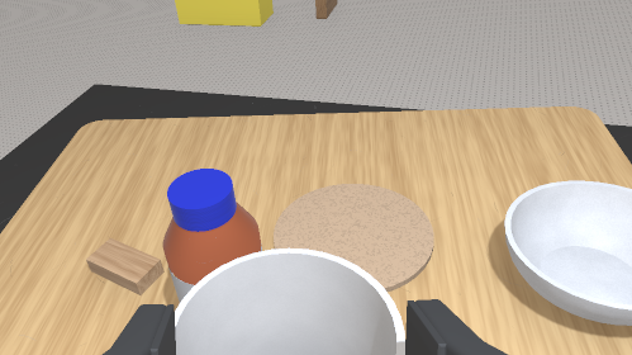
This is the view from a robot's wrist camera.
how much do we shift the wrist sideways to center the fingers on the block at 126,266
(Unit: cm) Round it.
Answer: Left by 9cm
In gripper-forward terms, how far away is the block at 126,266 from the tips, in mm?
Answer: About 172mm
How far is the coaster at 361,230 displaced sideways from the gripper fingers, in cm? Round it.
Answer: Right by 6cm
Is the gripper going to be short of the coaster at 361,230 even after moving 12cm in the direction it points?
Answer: Yes
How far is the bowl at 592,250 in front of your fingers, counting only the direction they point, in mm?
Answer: About 148mm
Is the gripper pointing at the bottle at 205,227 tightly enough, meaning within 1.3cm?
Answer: No
